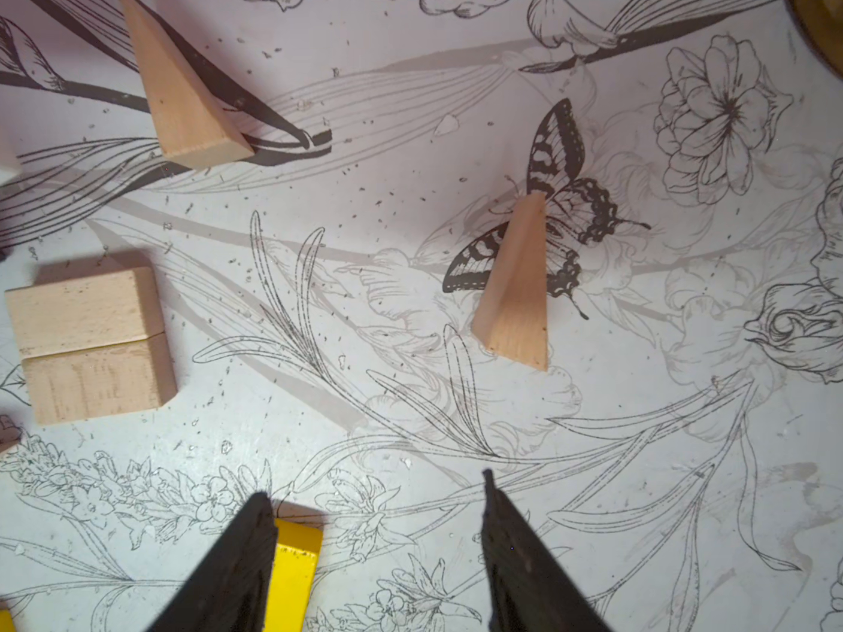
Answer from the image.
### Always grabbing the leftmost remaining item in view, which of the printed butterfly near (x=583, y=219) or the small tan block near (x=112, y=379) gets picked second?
The printed butterfly

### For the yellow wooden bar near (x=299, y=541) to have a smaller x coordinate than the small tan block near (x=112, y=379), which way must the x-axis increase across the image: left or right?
Left

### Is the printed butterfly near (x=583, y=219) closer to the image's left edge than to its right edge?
No

